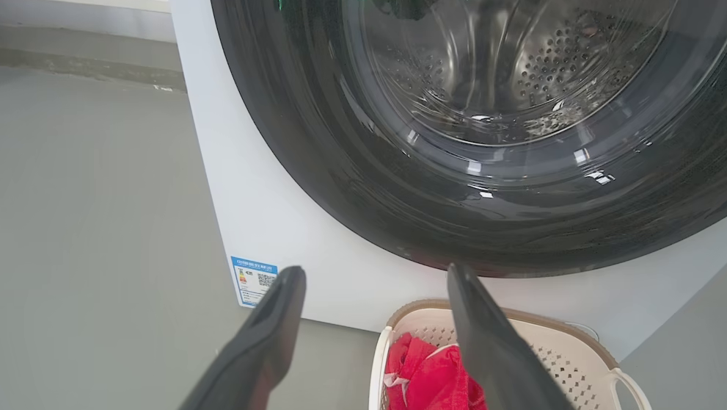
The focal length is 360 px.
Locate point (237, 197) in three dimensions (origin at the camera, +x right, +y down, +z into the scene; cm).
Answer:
(-14.9, -0.8, 43.0)

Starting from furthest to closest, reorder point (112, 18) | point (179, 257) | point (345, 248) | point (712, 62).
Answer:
point (112, 18)
point (179, 257)
point (345, 248)
point (712, 62)

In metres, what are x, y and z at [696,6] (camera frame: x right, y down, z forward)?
(0.269, -0.162, 0.280)

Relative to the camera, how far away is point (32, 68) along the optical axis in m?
1.099

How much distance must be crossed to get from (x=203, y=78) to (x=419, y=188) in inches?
9.41

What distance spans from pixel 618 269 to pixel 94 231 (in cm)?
84.7

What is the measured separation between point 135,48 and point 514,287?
1.275 metres

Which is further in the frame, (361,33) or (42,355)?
(42,355)

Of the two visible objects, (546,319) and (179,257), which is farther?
(179,257)

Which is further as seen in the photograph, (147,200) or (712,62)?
(147,200)

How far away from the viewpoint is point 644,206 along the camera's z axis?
1.120 feet

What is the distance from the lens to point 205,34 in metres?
0.321

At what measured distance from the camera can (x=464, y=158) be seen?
0.396 metres

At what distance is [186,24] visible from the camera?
1.039ft

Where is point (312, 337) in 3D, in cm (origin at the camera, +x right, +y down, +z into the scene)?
(-8.1, 21.3, 55.9)

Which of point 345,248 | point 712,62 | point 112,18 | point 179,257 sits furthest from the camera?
point 112,18

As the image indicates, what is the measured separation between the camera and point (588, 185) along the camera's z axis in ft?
1.203

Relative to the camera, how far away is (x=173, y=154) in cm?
87.1

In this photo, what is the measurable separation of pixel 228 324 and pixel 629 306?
0.568 meters

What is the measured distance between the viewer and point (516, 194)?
38.7cm

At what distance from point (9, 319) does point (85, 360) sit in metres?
0.154

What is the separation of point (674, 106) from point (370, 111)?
28.2 cm

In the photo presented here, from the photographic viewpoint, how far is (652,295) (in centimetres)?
39.7
